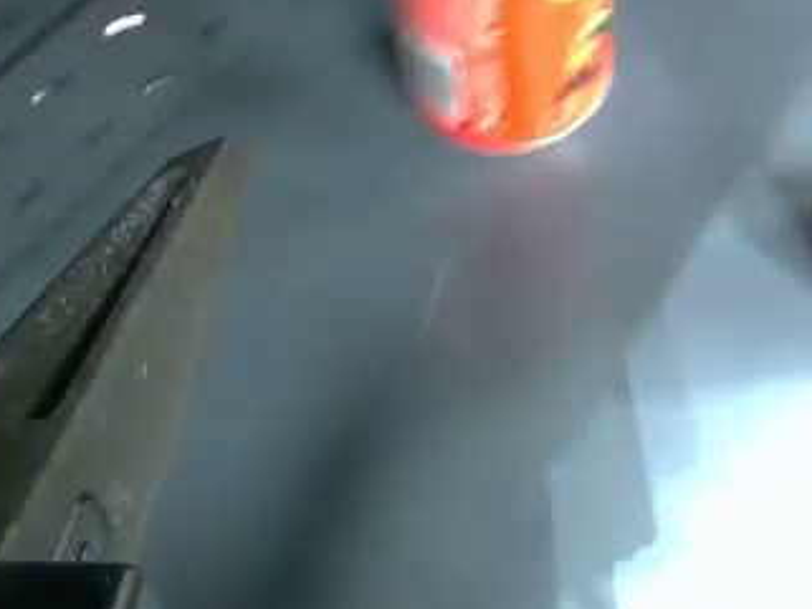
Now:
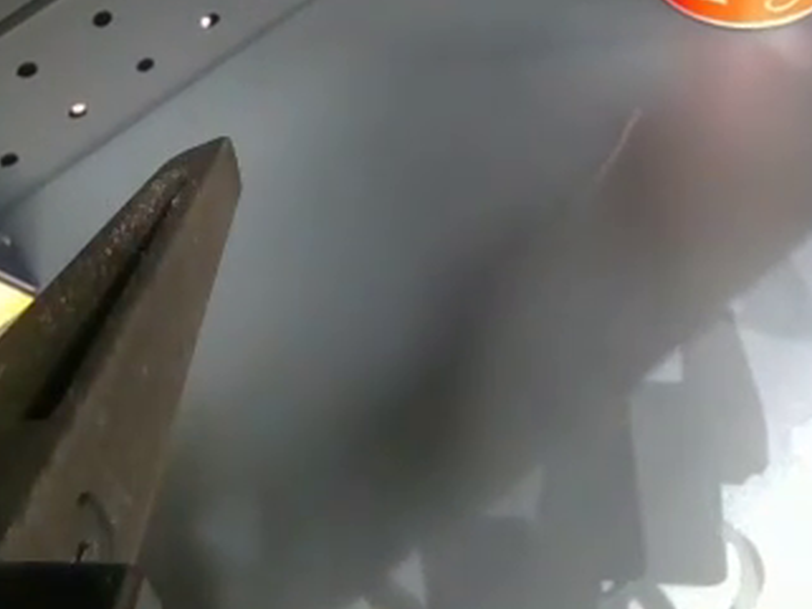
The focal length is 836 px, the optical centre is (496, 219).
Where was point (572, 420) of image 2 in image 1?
[465, 593]
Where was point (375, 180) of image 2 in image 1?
[195, 389]
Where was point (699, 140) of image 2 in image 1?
[514, 269]
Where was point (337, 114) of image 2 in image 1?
hidden
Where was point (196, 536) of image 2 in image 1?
out of view
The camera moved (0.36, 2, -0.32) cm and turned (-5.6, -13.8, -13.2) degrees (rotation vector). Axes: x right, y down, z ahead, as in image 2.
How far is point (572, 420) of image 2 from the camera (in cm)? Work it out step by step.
Same point in image 1: (465, 593)
Lens distortion: small
With the camera's turn undone = (465, 593) rotated by (5.6, 13.8, 13.2) degrees = (590, 508)
Parallax in y = 508 - 420 = 88 px
Pixels from centre = 508 - 219 = 289 px
Depth = (focal length * move down - pixels from centre * move ahead) / parallax = (836 * 2 - 289 * (-0.32)) / 88 = (1672 - (-92.48)) / 88 = 1764.48 / 88 = 20.1 cm
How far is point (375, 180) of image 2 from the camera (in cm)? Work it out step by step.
Same point in image 1: (195, 389)
Lens distortion: small
With the camera's turn undone = (195, 389) rotated by (5.6, 13.8, 13.2) degrees = (390, 253)
Parallax in y = 253 - 180 = 73 px
Pixels from centre = 253 - 219 = 34 px
Depth = (focal length * move down - pixels from centre * move ahead) / parallax = (836 * 2 - 34 * (-0.32)) / 73 = (1672 - (-10.88)) / 73 = 1682.88 / 73 = 23.1 cm
